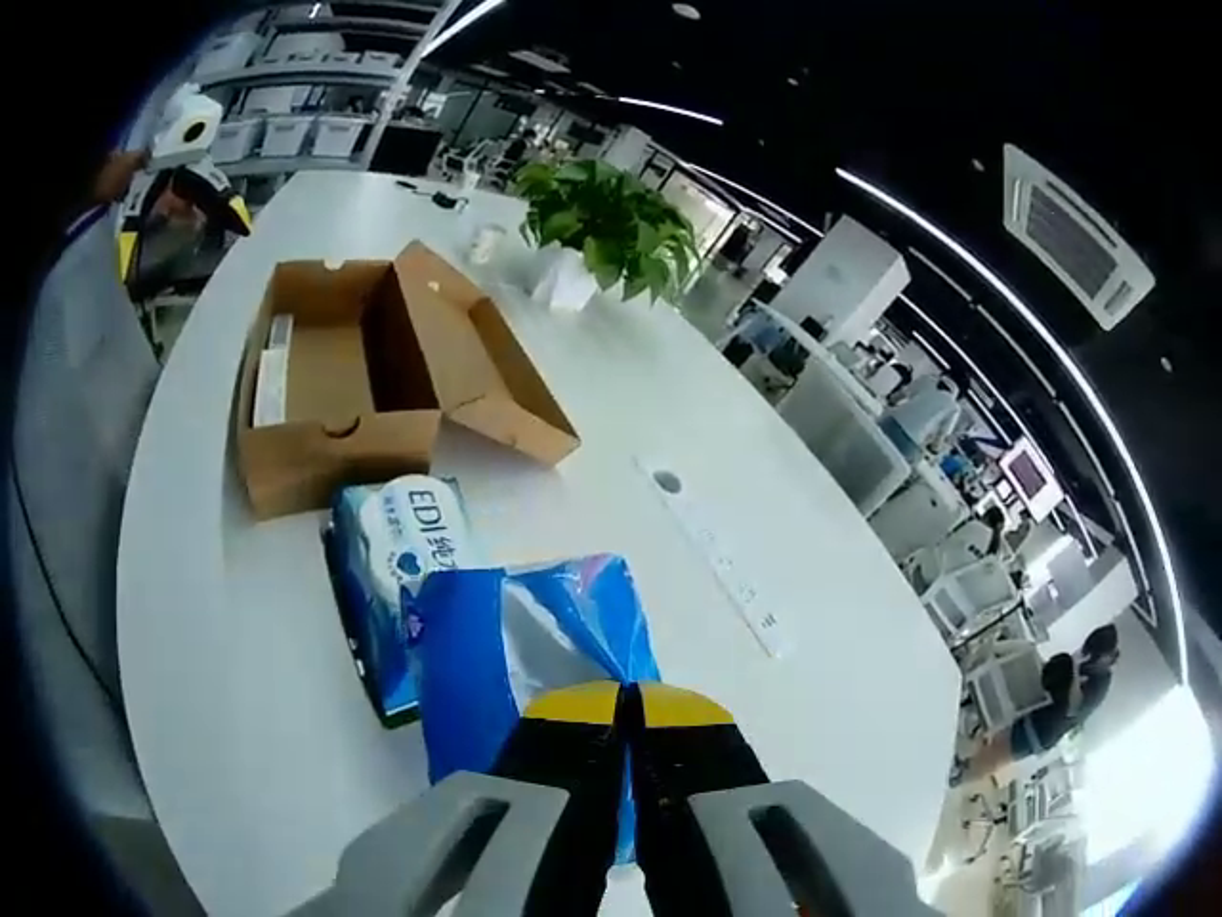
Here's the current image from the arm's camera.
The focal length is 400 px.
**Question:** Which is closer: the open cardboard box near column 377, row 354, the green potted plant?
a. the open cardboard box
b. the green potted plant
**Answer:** a. the open cardboard box

